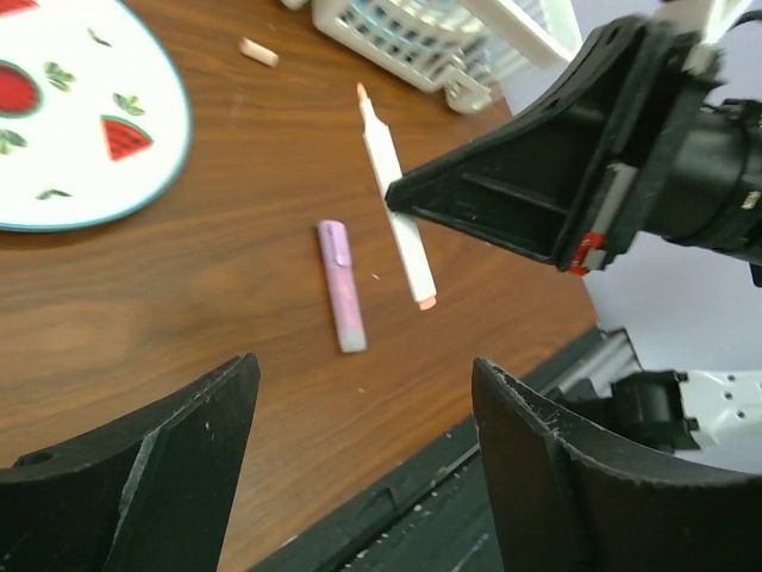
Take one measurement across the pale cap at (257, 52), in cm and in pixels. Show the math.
Actual size: about 3.5 cm
Edges: (241, 44), (277, 62)
Size in pixels = sqrt((277 - 241)^2 + (62 - 44)^2) = 40 px
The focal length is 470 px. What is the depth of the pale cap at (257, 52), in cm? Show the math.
Distance from the camera = focal length * actual size / size in pixels = 470 * 3.5 / 40 = 41.1 cm
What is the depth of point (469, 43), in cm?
53.3
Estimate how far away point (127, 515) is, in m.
0.073
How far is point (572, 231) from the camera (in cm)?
19.8
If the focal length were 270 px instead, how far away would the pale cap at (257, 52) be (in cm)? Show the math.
Distance from the camera = focal length * actual size / size in pixels = 270 * 3.5 / 40 = 23.6 cm
